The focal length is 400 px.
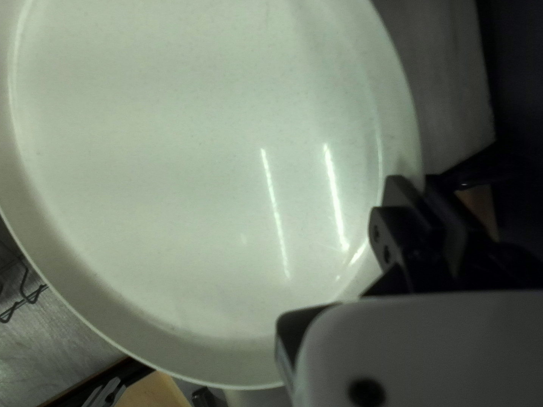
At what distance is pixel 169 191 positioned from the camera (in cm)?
21.1

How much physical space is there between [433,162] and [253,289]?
14.77 inches

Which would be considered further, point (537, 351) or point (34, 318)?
point (34, 318)

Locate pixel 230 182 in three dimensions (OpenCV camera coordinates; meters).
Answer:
(-0.020, -0.010, 0.200)

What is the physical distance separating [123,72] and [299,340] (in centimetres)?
15.5

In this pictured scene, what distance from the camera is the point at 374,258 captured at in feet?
0.607

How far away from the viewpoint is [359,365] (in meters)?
0.073

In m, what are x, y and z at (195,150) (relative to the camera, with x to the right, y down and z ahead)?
(-0.037, -0.026, 0.198)

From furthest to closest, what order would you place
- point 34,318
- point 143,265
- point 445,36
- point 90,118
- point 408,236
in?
1. point 445,36
2. point 34,318
3. point 143,265
4. point 90,118
5. point 408,236

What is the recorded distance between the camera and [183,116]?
19.3 cm

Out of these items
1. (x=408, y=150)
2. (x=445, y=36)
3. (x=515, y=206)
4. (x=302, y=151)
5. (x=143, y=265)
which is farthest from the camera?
(x=515, y=206)

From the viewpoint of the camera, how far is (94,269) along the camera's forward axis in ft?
0.788

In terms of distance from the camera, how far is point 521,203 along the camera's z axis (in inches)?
22.19

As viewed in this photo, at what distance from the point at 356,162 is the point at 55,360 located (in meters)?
0.397

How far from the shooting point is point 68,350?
1.362 ft

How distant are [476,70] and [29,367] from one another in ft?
1.957

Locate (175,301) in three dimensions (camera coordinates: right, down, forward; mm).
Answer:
(-56, 57, 235)

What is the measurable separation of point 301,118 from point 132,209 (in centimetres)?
10.9

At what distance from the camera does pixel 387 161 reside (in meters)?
0.166

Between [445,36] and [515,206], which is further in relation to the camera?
[515,206]

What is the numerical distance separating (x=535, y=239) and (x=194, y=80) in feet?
1.847

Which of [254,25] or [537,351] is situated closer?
[537,351]

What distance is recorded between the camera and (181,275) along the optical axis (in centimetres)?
22.8
